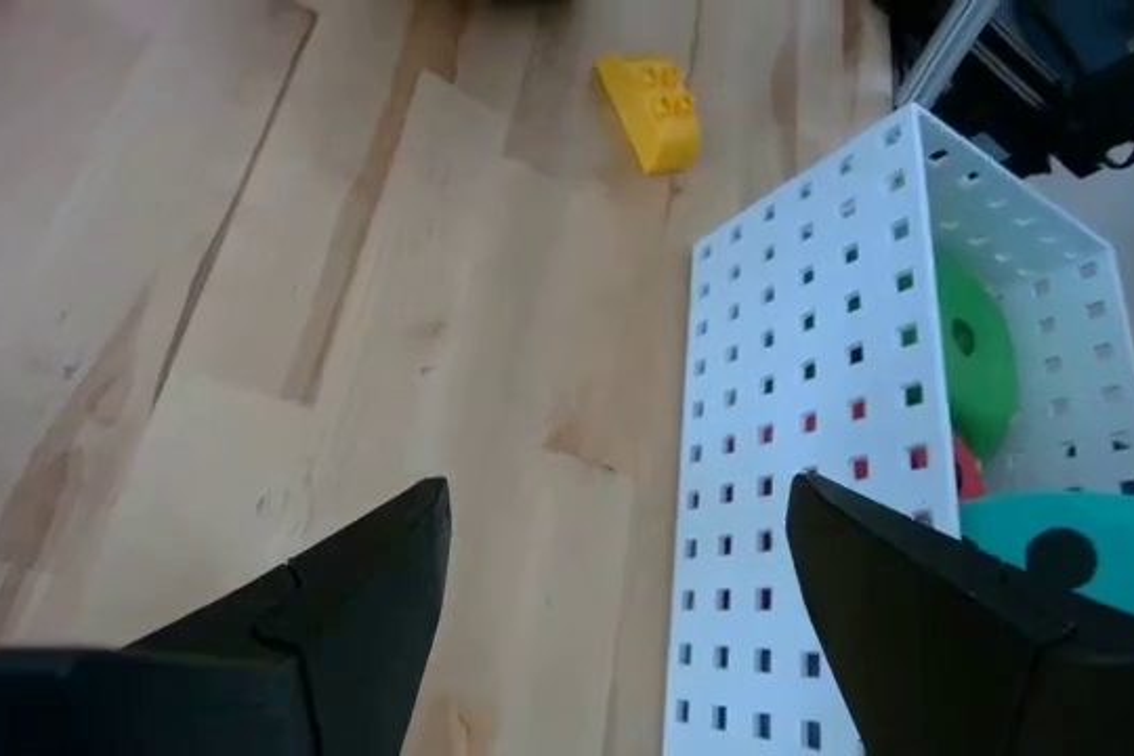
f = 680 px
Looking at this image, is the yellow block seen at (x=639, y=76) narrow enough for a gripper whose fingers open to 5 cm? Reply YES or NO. YES
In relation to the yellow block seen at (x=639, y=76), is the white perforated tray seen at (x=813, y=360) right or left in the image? Right
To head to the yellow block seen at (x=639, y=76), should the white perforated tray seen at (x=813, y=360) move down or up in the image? Up
